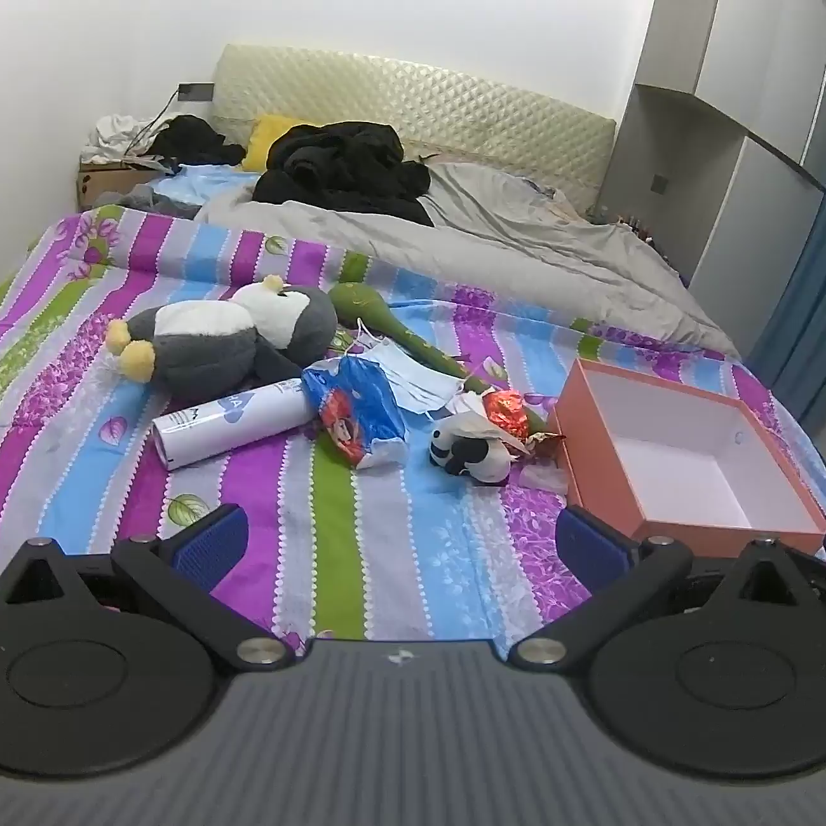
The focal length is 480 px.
To get to the long green plush, must the orange box at (x=663, y=457) move right or left in the picture? Answer in JSON.
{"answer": "left"}
I need the blue snack bag at (x=349, y=394) at the orange box at (x=663, y=457). Do I move it left or right in the picture? Answer in JSON.
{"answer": "right"}
The blue snack bag at (x=349, y=394) narrower than 200 millimetres? Answer in JSON.
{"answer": true}
